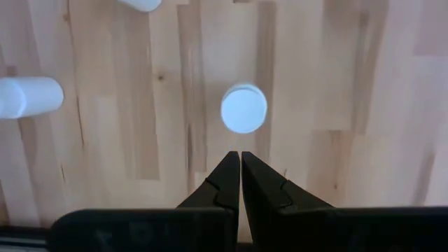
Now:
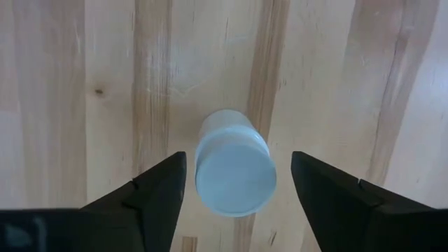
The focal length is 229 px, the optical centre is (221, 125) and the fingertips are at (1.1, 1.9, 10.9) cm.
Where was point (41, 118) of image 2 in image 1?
[127, 99]
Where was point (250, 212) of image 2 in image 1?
[253, 129]
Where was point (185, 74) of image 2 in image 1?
[213, 63]
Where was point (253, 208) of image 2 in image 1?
[255, 127]
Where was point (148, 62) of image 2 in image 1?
[189, 58]
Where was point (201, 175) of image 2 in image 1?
[224, 111]
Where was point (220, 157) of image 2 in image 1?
[233, 99]
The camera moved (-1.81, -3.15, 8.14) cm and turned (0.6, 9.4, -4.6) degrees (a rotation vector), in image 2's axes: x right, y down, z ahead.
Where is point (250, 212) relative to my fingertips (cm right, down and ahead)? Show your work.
In image 1: (253, 129)
Lens distortion: small
Corrected for the turn = (253, 129) rotated by (-0.6, -9.4, 4.6) degrees = (215, 132)
Parallax in y = 132 - 212 = -80 px
Pixels from centre = 132 - 125 = 7 px
Depth = (focal length * move down - pixels from centre * move ahead) / parallax = (229 * (-3.15) - 7 * 8.14) / (-80) = (-721.35 - 56.98) / (-80) = -778.33 / (-80) = 9.7 cm
Right of the camera = (x - centre x) * depth / focal length = (250 - 221) * 9.7 / 229 = 1.2 cm
Down from the camera = (y - centre y) * depth / focal length = (212 - 125) * 9.7 / 229 = 3.7 cm
From the fingertips = (right, down, depth) - fingertips = (1.2, 3.7, 9.7) - (1.1, 1.9, 10.9) = (0.1, 1.8, -1.2) cm
Would closing now pinch that exact spot? maybe
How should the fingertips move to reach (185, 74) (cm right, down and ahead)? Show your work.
In image 1: (213, 63)
Lens distortion: small, but the shift is too small to rely on once the turn is undone
Estimated depth ≈ 15.7 cm
Right of the camera = (x - centre x) * depth / focal length = (185 - 221) * 15.7 / 229 = -2.5 cm
Down from the camera = (y - centre y) * depth / focal length = (74 - 125) * 15.7 / 229 = -3.5 cm
From the fingertips = (right, down, depth) - fingertips = (-2.5, -3.5, 15.7) - (1.1, 1.9, 10.9) = (-3.6, -5.4, 4.8) cm
Would closing now pinch that exact spot? no
